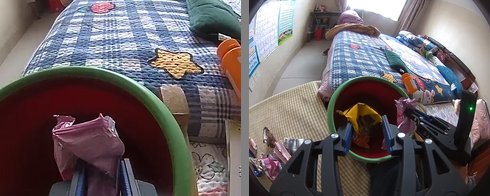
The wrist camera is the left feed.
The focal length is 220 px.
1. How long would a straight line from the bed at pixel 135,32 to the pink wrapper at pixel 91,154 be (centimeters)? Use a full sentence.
The direct distance between the bed at pixel 135,32 and the pink wrapper at pixel 91,154 works out to 40.7 centimeters.
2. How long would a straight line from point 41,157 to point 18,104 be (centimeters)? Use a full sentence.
The direct distance between point 41,157 and point 18,104 works out to 9.8 centimeters.
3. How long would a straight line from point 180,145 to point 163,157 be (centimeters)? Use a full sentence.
The direct distance between point 180,145 and point 163,157 works out to 3.3 centimeters.
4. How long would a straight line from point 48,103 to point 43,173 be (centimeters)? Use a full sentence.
The direct distance between point 48,103 and point 43,173 works out to 11.7 centimeters.
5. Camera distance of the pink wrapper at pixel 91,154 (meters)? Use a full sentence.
The z-distance from the camera to the pink wrapper at pixel 91,154 is 0.107 meters.
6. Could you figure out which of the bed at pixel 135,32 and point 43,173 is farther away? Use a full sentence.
In terms of distance to the camera, between the bed at pixel 135,32 and point 43,173 the larger belongs to the bed at pixel 135,32.
